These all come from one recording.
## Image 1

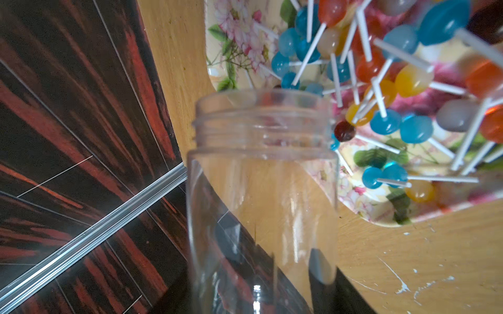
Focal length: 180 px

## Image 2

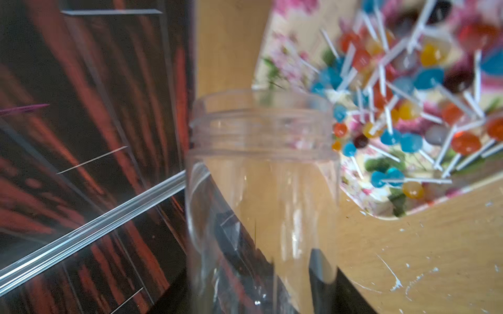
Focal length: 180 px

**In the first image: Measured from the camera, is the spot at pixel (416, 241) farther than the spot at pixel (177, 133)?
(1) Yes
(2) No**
2

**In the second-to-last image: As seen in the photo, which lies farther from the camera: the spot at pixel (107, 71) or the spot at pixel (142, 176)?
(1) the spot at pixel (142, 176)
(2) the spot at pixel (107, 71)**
1

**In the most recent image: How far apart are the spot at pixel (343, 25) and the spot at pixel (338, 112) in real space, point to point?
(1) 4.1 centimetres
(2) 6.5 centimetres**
2

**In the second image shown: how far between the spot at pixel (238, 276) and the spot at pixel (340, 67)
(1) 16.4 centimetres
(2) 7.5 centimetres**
1

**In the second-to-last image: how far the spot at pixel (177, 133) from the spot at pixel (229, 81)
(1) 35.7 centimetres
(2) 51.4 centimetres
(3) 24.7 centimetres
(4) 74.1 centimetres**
3

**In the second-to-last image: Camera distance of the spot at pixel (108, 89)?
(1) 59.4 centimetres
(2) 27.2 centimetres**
2

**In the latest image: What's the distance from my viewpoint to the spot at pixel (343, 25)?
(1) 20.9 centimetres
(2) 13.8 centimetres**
2

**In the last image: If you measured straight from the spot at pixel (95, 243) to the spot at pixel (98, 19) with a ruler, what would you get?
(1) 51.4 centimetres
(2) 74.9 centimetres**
1

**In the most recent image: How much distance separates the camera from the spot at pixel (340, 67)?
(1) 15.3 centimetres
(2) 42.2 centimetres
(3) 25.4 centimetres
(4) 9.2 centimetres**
1

